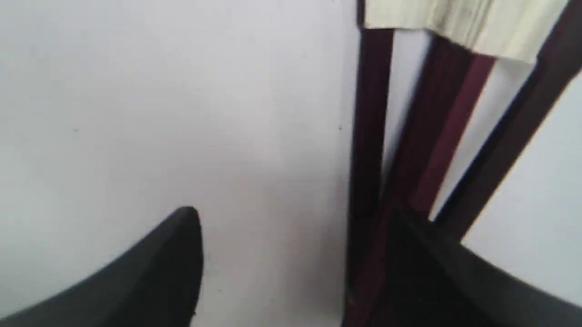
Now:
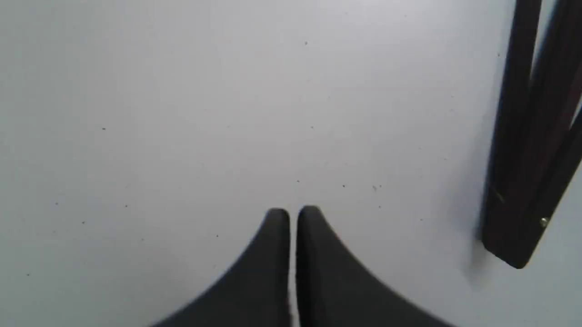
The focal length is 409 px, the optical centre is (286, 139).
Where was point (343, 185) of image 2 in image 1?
hidden
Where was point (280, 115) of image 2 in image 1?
[61, 202]
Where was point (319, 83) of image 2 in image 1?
[97, 167]
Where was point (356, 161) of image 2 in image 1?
hidden
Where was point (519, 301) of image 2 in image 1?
out of view
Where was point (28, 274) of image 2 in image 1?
out of view
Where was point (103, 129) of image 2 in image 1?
out of view
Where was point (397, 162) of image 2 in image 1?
[220, 246]
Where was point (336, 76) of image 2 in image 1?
[116, 157]
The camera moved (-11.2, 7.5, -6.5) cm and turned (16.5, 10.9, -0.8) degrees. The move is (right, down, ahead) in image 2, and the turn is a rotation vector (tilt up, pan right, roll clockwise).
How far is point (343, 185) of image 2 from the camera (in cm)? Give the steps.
In image 1: hidden, so can't triangulate
Depth by eye ~ 20.2 cm
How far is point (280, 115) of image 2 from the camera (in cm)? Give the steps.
In image 1: (61, 202)
Lens distortion: small
Corrected for the turn = (61, 202) rotated by (-16.5, -10.9, 0.8) degrees = (-87, 348)
Disparity in x = -87 - 280 = -367 px
Pixels from centre = -87 - 286 = -373 px
Depth = (focal length * move right - pixels from centre * move ahead) / disparity = (409 * (-11.2) - (-373) * (-6.5)) / (-367) = (-4580.8 - 2424.5) / (-367) = -7005.3 / (-367) = 19.1 cm
